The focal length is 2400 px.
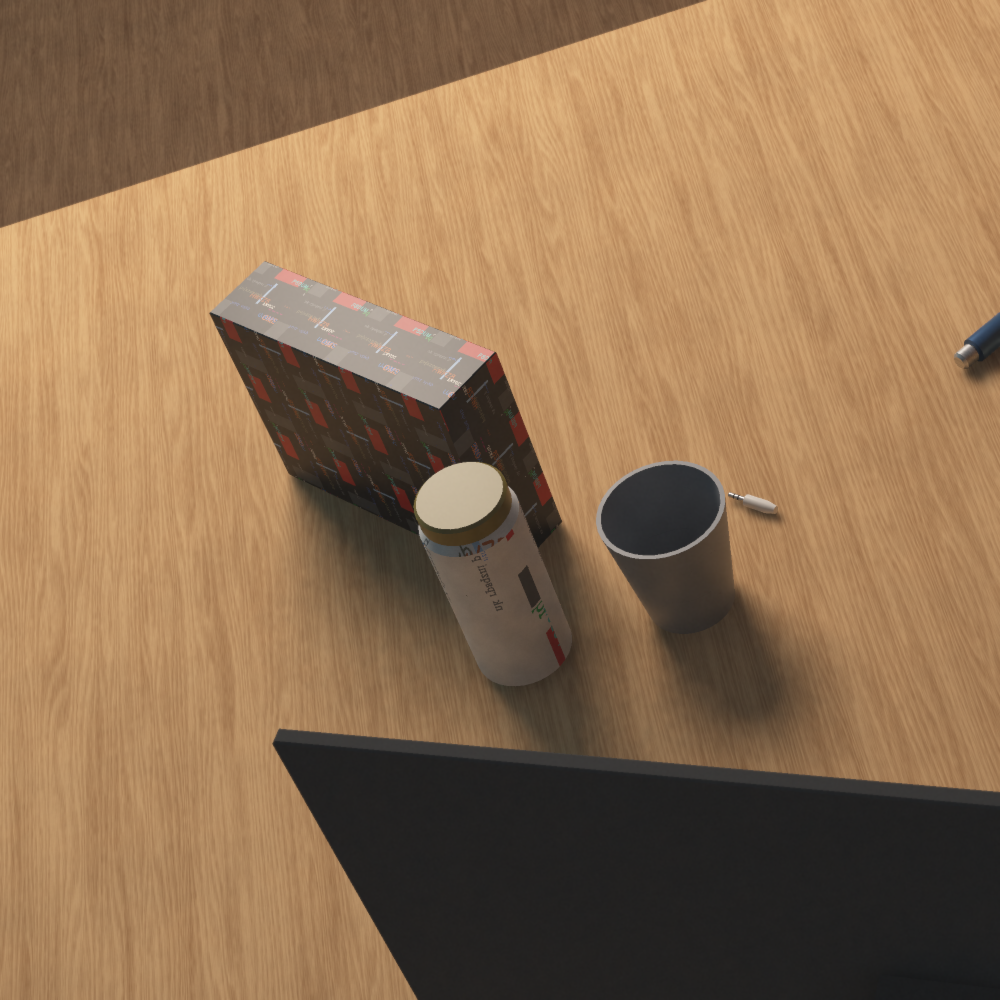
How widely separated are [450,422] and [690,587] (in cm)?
18.1

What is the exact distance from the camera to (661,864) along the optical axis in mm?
978

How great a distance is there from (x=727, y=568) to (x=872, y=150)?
0.445 metres

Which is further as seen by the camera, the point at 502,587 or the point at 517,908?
the point at 502,587

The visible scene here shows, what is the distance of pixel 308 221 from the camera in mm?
1927

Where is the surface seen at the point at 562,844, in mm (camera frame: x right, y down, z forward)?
(26, 142, 990)

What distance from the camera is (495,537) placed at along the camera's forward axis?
56.44 inches

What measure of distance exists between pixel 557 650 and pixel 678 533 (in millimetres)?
109

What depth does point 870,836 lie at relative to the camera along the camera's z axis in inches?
36.07

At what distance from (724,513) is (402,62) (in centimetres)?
233.5

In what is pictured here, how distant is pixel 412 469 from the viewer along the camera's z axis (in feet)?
5.164

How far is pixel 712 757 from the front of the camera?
1446mm

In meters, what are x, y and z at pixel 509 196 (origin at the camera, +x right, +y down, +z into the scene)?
(0.007, -0.237, 1.876)

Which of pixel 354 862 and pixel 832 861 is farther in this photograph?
pixel 354 862

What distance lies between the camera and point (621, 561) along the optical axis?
1471 mm

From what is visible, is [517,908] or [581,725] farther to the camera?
[581,725]

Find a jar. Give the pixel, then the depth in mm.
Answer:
(492, 573), 1446 mm

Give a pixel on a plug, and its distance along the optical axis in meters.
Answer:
[755, 503], 1.568 meters

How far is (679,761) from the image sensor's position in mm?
1451
